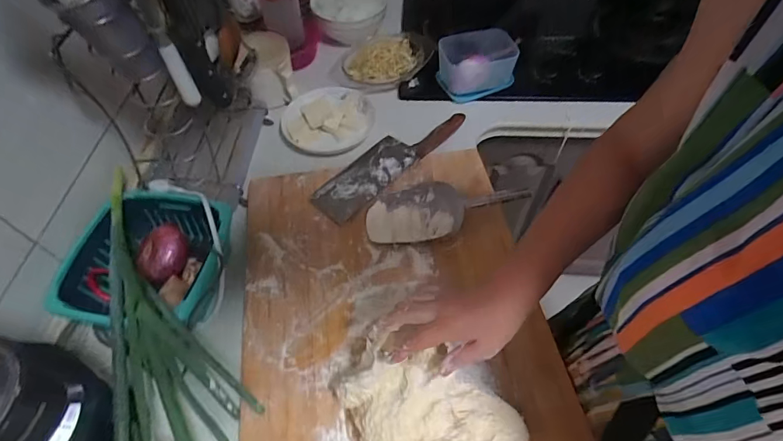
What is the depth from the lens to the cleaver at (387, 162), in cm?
73.8
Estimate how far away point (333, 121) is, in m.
0.79
